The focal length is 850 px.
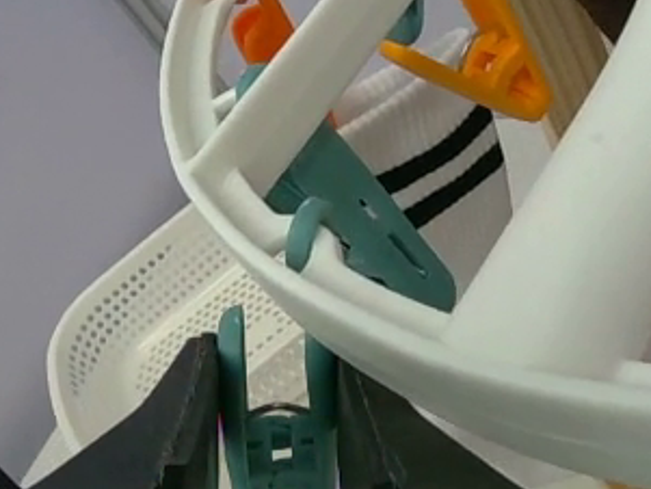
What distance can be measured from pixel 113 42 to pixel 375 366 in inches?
35.06

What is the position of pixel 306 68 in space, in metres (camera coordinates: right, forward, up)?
(-0.004, 0.157, 0.033)

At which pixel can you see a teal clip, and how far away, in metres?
(282, 446), 0.149 metres

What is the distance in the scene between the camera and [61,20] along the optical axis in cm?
88.6

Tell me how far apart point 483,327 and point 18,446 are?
88.2 centimetres

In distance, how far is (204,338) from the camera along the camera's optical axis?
0.469 ft

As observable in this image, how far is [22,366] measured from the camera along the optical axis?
88.7 cm

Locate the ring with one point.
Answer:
(498, 373)

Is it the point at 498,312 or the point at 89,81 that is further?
the point at 89,81

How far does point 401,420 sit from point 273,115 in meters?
0.069

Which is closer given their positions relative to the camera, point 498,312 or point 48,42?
point 498,312

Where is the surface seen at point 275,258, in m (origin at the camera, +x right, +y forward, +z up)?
(-0.008, 0.134, -0.002)

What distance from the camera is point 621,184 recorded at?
106 mm

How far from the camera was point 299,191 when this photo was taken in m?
0.157

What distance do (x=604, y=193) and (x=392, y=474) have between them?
0.045m

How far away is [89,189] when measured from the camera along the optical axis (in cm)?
93.2

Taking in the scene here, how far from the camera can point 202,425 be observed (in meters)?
0.111

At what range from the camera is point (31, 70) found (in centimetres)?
86.4
